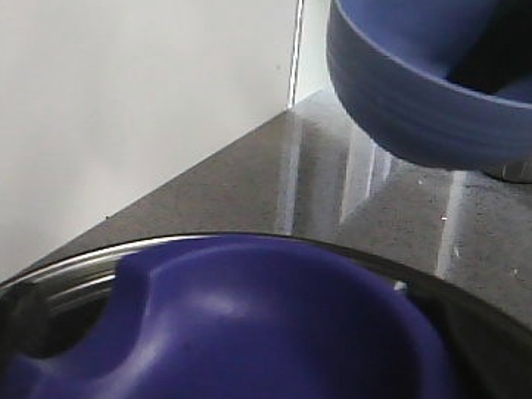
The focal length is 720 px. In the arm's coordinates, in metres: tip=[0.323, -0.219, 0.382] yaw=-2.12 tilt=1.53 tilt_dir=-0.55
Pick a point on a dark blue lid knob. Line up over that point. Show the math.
Dark blue lid knob: at (227, 383)
Where the gripper would land: (225, 338)
Gap right in the picture ≈ 0.000 m
Gap up in the picture ≈ -0.020 m
Picture right, in the arm's axes = (cos(yaw), sin(yaw)) = (cos(-2.12), sin(-2.12)) = (-0.522, -0.853)
Picture up, in the arm's axes = (-sin(yaw), cos(yaw)) = (0.853, -0.522)
Move = gap right · picture right + gap up · picture up = 0.000 · (-0.522, -0.853) + (-0.020) · (0.853, -0.522) = (-0.017, 0.010) m
Target = tip + move = (0.323, -0.219) + (-0.017, 0.010) = (0.306, -0.209) m
Distance to move = √((-0.017)² + 0.010²) = 0.01972 m
Lined up already (within 0.02 m)? 0.01972 < 0.02, so yes
